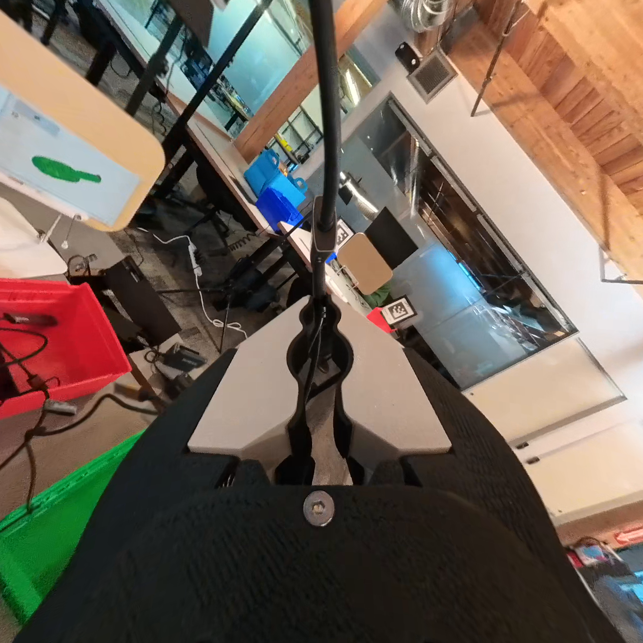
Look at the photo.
the spot at pixel (x=20, y=13)-the spot at pixel (x=571, y=286) closer to camera: spot at pixel (x=20, y=13)
front-most of the spot at pixel (x=241, y=306), the spot at pixel (x=384, y=392): spot at pixel (x=384, y=392)
range the spot at pixel (x=414, y=346) to the spot at pixel (x=571, y=286) (cm): 191
the spot at pixel (x=414, y=346) vs the spot at pixel (x=191, y=305) closest: spot at pixel (x=191, y=305)
range to the spot at pixel (x=450, y=215) (cm): 350
3D distance between the spot at pixel (x=384, y=392) and the spot at pixel (x=241, y=306) (cm): 248
